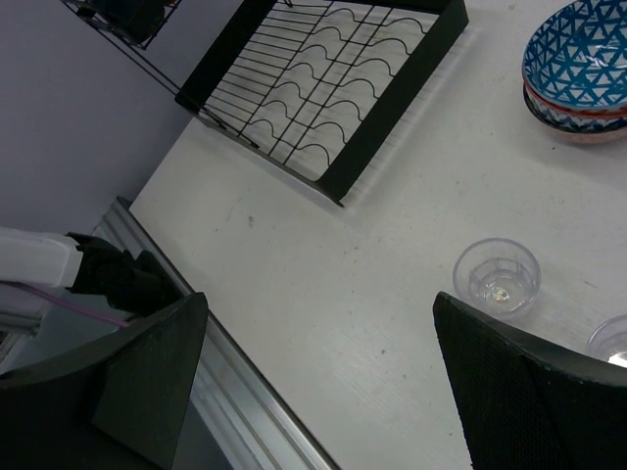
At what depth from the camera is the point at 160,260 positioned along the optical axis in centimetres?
62.9

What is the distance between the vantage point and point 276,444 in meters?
0.41

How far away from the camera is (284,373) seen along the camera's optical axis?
0.44 metres

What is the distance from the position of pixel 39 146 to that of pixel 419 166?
63.4cm

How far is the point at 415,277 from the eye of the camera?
0.41 meters

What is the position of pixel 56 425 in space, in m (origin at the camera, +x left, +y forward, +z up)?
(0.046, 0.066, -0.032)

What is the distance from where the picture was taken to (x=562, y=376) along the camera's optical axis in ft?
0.23

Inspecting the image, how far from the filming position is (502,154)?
40.4cm

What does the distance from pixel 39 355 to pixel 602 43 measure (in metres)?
0.96

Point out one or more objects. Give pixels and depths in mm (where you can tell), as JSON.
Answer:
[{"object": "clear drinking glass", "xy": [497, 277]}, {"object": "reddish bowl", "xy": [573, 121], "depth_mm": 310}]

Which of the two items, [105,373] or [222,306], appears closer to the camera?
[105,373]

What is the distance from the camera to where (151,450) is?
10.1 centimetres

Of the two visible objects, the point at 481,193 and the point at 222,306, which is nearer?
the point at 481,193

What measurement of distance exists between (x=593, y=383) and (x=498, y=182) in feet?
1.21

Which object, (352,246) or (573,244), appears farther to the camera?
(352,246)

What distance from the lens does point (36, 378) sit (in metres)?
0.07

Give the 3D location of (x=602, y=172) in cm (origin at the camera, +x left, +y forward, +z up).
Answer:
(-25.8, 34.8, 6.2)

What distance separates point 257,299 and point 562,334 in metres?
0.34
